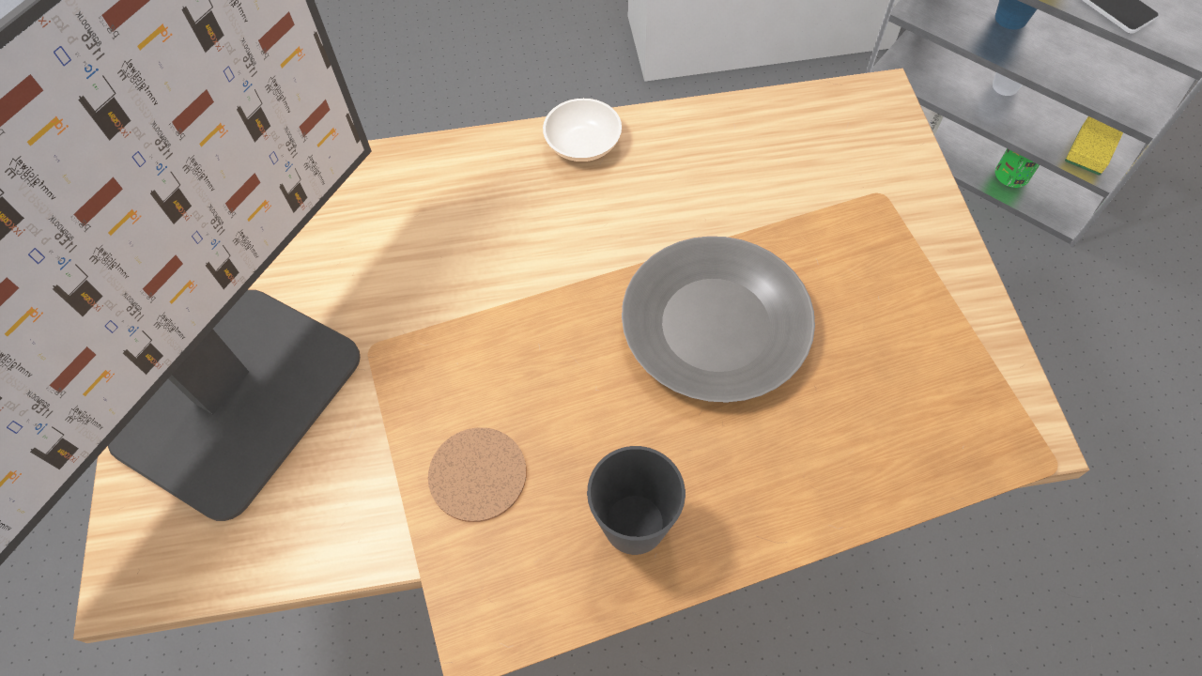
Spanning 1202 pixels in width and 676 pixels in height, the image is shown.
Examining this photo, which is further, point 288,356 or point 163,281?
point 288,356

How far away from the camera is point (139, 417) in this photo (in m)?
0.855

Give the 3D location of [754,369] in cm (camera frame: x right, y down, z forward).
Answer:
(15.6, 3.2, 86.6)

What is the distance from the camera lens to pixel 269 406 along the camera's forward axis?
2.815 ft

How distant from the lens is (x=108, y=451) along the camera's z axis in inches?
33.42

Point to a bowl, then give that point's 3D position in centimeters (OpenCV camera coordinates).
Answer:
(582, 130), at (-2.2, -25.3, 103.5)

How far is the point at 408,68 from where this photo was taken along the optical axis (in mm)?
2184

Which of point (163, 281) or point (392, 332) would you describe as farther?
point (392, 332)

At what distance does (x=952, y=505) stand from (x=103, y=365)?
0.753 meters

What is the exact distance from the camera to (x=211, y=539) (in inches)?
31.62

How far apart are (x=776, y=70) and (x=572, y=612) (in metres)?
1.732

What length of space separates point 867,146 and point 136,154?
0.773m

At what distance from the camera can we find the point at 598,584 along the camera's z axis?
2.535 ft

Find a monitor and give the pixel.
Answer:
(161, 243)

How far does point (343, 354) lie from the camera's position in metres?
0.885

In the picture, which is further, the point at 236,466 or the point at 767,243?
the point at 767,243

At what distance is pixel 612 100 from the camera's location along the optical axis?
2.114 metres

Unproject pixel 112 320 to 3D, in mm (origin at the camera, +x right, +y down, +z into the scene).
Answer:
(-387, -14, 674)

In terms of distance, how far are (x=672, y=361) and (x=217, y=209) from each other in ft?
1.465
